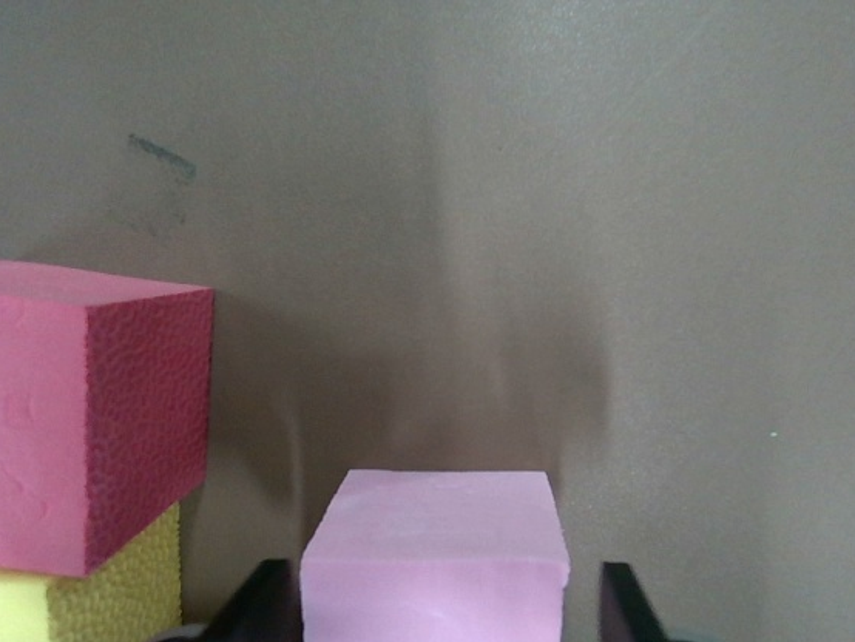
Q1. How far should you strafe to line up with the pink block near <96, 358> (centimetres)? No need to be exact.
A1. Left 7 centimeters.

Q2. What's the vertical misalignment between the gripper heading and the pink block near <96, 358>, seen in the wrist cam (centimetres)? No need to be exact.
A2. Up 7 centimeters.

Q3. State the lateral offset of the yellow block near <93, 621> with respect to the gripper tips. (in centimetres) No need to be exact.
A3. Left 8 centimeters.

Q4. Estimate depth: the yellow block near <93, 621>. (in centimetres) No need to be exact.
A4. 14 centimeters.

